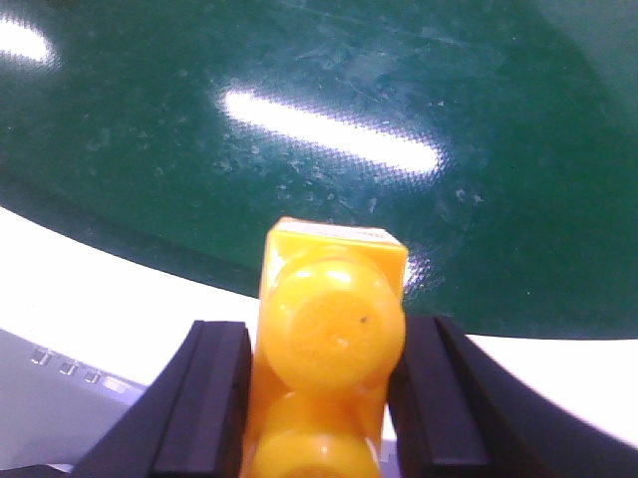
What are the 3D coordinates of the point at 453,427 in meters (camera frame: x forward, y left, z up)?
(0.083, -0.023, -0.034)

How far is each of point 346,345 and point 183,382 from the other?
0.03 metres

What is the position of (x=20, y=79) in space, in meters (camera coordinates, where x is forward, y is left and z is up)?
(0.382, 0.227, 0.110)

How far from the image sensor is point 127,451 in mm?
73

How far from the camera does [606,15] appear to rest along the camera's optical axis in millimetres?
471

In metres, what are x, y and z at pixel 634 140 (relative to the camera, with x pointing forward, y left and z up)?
(0.401, -0.255, 0.066)

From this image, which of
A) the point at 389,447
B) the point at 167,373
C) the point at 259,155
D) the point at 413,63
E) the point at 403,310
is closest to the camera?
the point at 167,373

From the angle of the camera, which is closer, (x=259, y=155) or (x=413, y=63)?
(x=259, y=155)

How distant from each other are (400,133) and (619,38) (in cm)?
24.6

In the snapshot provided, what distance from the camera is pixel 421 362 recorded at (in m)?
0.10

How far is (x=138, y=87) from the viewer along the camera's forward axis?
0.39 meters

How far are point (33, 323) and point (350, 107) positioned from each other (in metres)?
0.27

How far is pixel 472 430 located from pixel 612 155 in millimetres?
383

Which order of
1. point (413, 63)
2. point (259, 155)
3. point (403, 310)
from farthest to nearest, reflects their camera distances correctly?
1. point (413, 63)
2. point (259, 155)
3. point (403, 310)

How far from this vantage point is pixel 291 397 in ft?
0.33

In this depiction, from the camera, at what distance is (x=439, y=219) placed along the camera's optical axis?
0.35 meters

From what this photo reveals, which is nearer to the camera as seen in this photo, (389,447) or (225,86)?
(389,447)

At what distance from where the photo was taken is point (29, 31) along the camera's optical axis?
0.41 meters

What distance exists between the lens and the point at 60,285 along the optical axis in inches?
12.03

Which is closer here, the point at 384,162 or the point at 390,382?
the point at 390,382

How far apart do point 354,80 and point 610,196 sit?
21.6 centimetres

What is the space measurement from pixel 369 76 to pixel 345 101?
1.37 inches

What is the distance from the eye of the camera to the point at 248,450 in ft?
0.32
